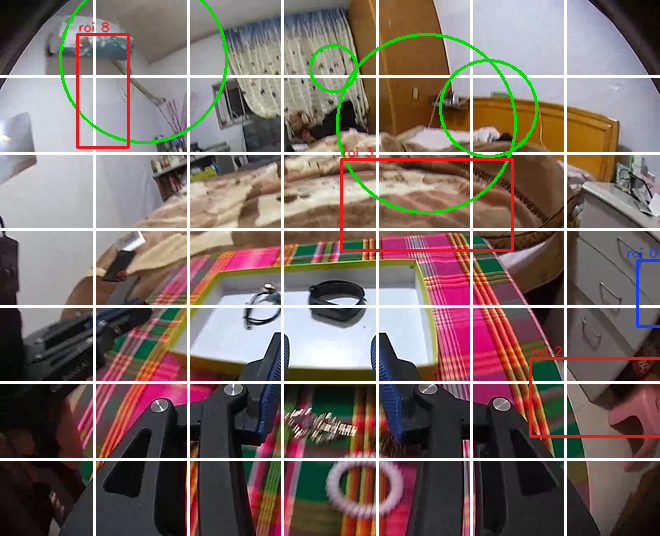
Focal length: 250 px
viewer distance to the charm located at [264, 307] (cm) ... 31.8
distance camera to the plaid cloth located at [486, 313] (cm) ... 24.7
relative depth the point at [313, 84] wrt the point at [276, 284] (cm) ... 168.0
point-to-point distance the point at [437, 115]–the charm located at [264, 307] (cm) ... 203.0
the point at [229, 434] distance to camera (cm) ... 5.6
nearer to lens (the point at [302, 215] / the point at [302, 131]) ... point at [302, 215]
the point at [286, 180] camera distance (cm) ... 104.6
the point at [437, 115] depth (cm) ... 156.3
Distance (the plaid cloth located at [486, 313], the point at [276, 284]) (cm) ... 27.0
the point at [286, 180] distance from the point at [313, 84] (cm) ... 180.3
